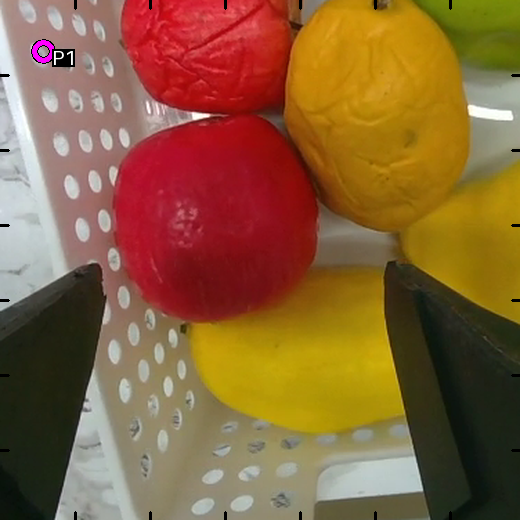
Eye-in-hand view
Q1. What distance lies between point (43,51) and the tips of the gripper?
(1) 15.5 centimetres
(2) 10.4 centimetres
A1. (2) 10.4 centimetres

